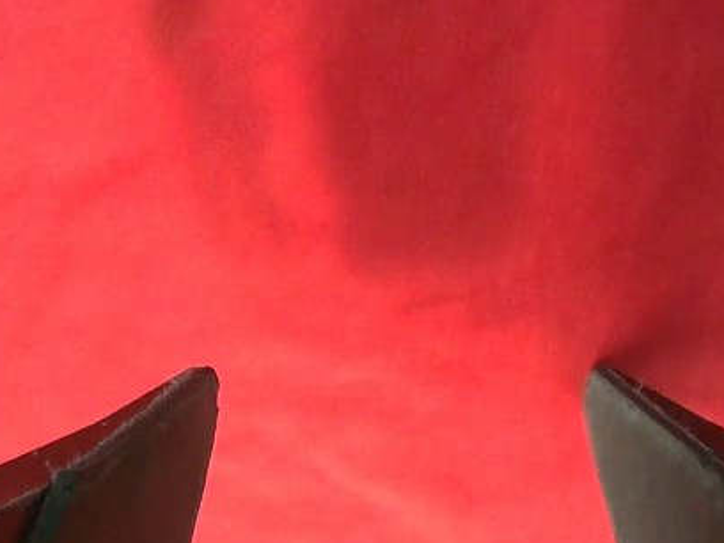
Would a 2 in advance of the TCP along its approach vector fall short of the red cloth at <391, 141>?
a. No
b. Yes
a
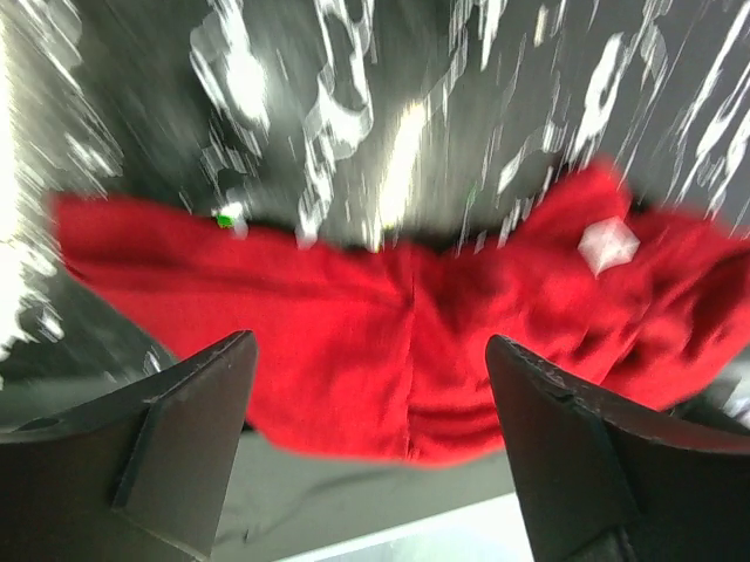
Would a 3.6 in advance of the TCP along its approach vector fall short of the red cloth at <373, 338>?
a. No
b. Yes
a
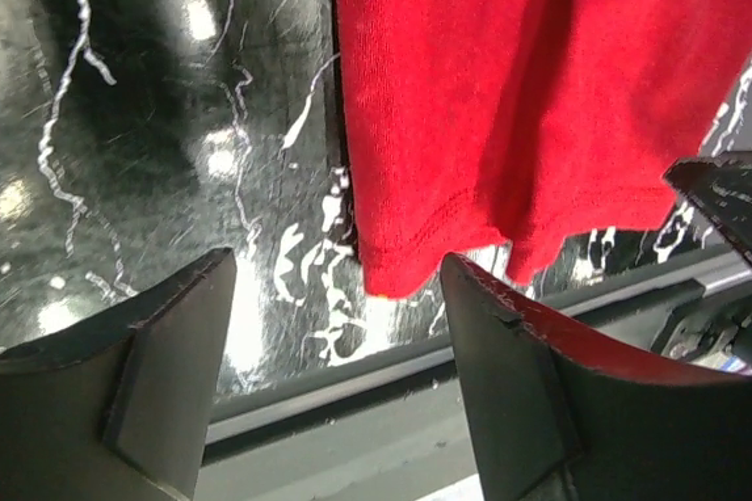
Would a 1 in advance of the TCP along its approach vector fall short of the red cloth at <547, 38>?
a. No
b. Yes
b
